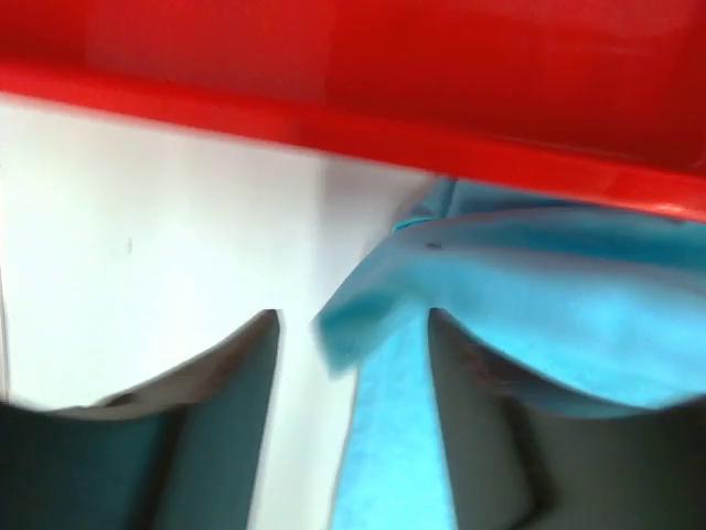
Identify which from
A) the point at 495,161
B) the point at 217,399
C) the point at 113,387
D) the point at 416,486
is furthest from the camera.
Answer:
the point at 113,387

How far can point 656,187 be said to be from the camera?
13.8cm

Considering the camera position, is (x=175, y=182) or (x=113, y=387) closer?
(x=175, y=182)

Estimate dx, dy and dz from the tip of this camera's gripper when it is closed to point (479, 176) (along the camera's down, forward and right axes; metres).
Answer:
(-0.050, 0.003, 0.045)

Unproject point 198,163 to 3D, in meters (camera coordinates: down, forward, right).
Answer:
(-0.059, 0.250, -0.092)

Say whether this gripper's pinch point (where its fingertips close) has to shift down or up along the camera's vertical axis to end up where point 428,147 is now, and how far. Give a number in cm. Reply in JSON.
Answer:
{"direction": "up", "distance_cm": 6.0}

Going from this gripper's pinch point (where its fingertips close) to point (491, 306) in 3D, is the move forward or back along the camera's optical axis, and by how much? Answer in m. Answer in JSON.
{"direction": "forward", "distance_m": 0.061}

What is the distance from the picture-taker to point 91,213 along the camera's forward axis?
27.7 cm

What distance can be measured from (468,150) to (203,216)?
0.170 m

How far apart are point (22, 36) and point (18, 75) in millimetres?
104

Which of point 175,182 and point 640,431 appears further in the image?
point 175,182

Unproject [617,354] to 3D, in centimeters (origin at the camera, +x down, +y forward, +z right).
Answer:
(4.3, 20.6, 12.6)

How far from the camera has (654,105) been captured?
18.6 centimetres

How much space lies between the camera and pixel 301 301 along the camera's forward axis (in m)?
0.255

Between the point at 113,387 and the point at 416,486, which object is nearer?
the point at 416,486

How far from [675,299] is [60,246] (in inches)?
14.14

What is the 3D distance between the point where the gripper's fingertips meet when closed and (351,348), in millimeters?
91

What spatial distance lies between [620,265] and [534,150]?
92mm

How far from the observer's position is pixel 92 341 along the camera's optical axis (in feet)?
0.996

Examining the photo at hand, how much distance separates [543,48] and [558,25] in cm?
1.0

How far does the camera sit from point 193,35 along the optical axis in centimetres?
22.7

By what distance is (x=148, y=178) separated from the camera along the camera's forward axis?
0.855 ft

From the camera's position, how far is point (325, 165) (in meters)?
0.232

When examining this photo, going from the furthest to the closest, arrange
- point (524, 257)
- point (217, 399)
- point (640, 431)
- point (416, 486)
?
point (416, 486) > point (524, 257) > point (217, 399) > point (640, 431)

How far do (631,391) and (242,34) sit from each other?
0.269 metres

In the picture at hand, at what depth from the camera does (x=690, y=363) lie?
7.93 inches

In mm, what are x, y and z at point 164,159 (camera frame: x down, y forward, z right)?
(-63, 255, -113)
